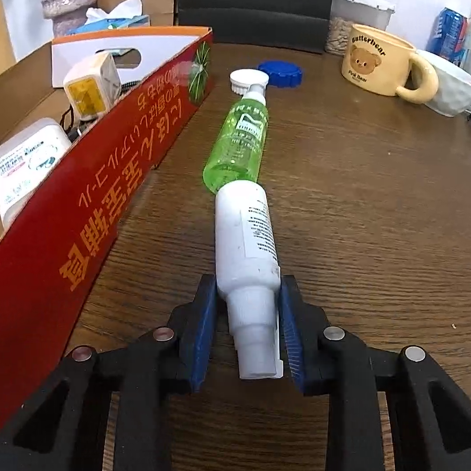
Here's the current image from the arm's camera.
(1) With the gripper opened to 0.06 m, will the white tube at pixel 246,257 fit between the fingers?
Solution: yep
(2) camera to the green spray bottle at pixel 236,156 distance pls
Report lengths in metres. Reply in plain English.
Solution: About 0.155 m from the camera.
